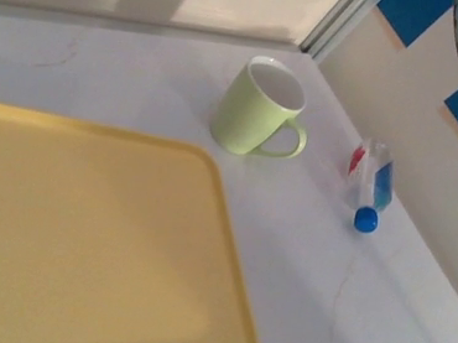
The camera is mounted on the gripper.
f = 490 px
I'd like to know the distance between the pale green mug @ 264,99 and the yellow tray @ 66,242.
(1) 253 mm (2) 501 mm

(1)

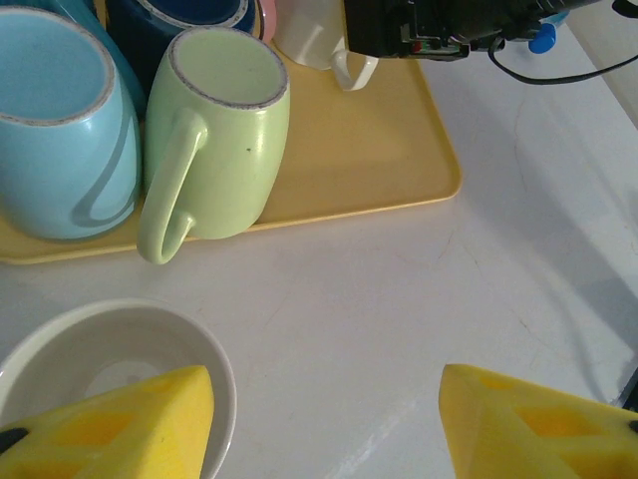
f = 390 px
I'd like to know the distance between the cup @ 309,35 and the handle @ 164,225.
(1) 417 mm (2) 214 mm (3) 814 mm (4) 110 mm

(2)

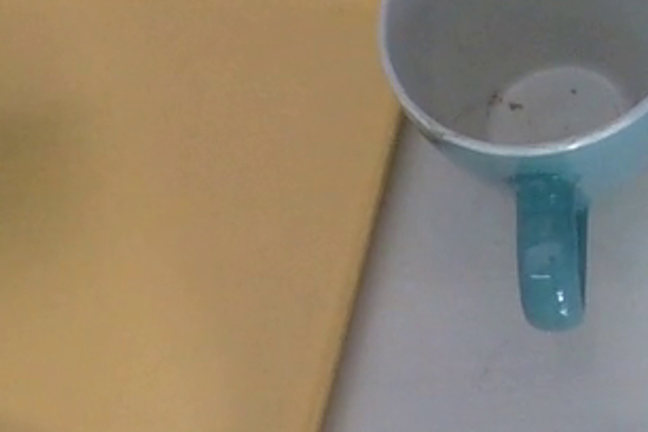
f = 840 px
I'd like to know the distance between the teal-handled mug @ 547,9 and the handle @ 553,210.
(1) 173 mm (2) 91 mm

(2)

